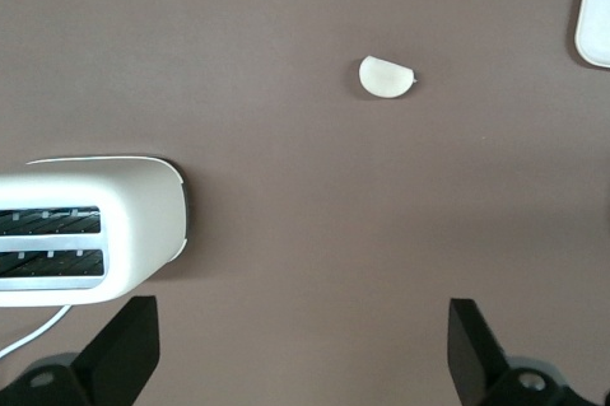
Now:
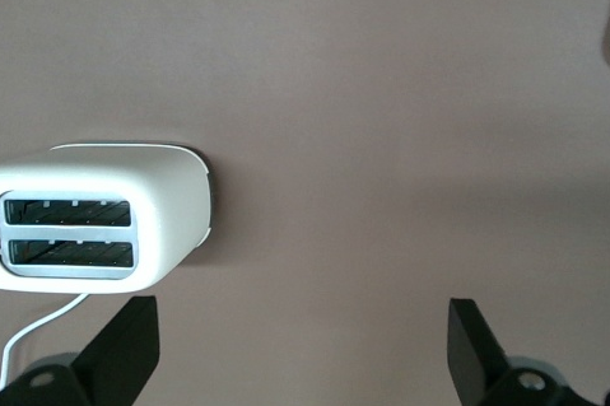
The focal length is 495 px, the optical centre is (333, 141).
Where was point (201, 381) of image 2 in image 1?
[182, 400]
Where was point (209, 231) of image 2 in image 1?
[185, 242]
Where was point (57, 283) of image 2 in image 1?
[26, 295]
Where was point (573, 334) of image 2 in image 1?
[558, 331]
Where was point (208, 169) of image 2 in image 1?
[182, 180]
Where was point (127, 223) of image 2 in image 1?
[97, 229]
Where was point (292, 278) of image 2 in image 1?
[271, 287]
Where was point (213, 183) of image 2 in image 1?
[188, 194]
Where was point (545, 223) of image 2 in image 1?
[522, 219]
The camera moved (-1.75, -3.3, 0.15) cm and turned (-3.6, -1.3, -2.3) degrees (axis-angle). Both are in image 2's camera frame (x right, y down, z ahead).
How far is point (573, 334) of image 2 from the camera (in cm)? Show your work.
In image 1: (558, 331)
Lens distortion: small
Without the rotation = (558, 331) rotated by (3.6, 1.3, 2.3) degrees = (559, 307)
Shift in y = 307 − 334 = -27 px
Pixels from centre = 307 − 141 = 166 px
Depth = (focal length × move down − pixels from centre × move ahead) ÷ shift = (495 × (-3.3) − 166 × 0.15) ÷ (-27) = (-1633.5 − 24.9) ÷ (-27) = -1658.4 ÷ (-27) = 61.4 cm
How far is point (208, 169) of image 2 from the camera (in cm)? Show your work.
In image 1: (182, 180)
Lens distortion: small
Without the rotation = (182, 180) rotated by (3.6, 1.3, 2.3) degrees = (194, 143)
Shift in y = 143 − 169 = -26 px
Pixels from centre = 143 − 141 = 2 px
Depth = (focal length × move down − pixels from centre × move ahead) ÷ shift = (495 × (-3.3) − 2 × 0.15) ÷ (-26) = (-1633.5 − 0.3) ÷ (-26) = -1633.8 ÷ (-26) = 62.8 cm
